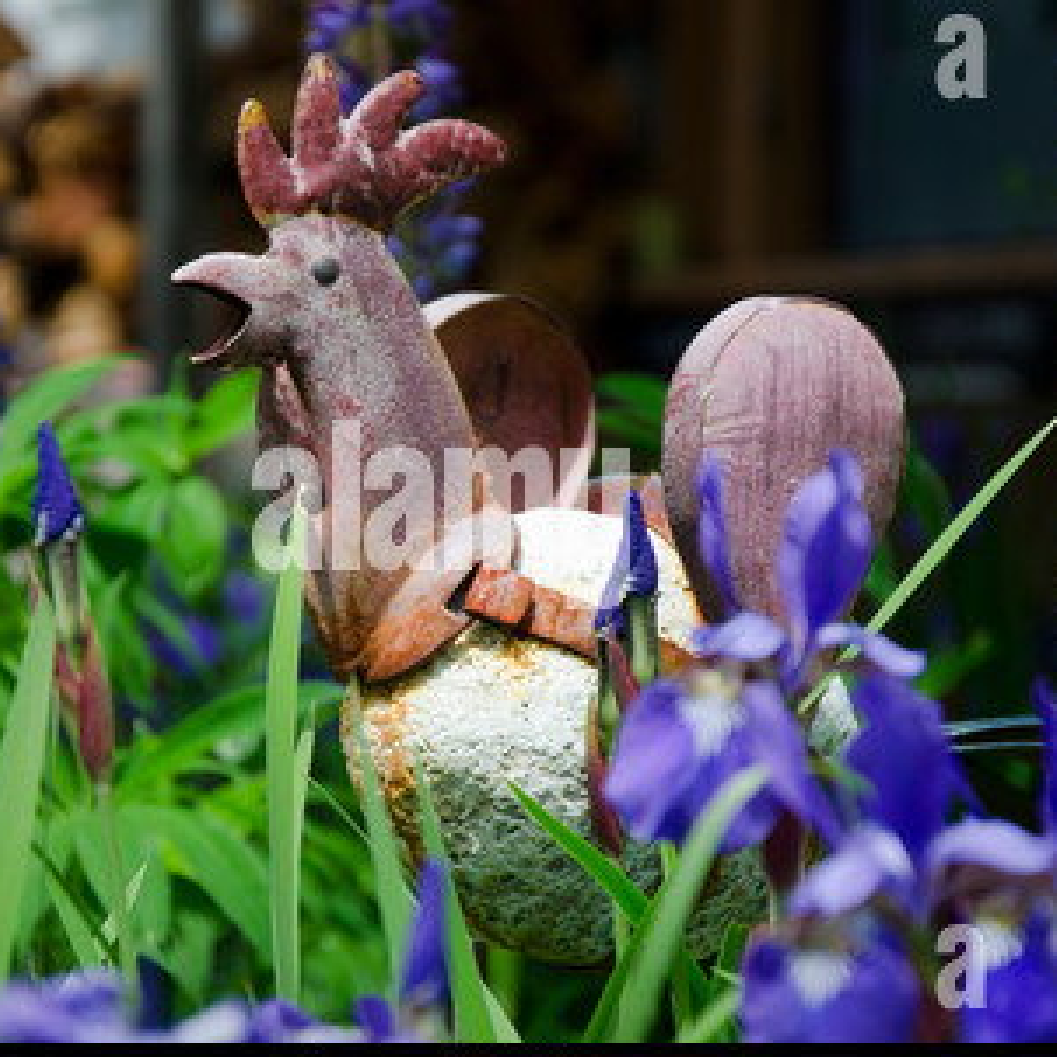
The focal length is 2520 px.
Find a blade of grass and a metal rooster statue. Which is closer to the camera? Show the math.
Blade of grass: at (285, 761), depth ≈ 84.8 cm
Metal rooster statue: at (491, 533), depth ≈ 100.6 cm
Compare the depths: 84.8 < 100.6
Closer to the camera: blade of grass
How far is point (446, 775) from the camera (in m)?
0.983
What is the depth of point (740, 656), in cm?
75.2
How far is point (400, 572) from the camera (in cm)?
100.9
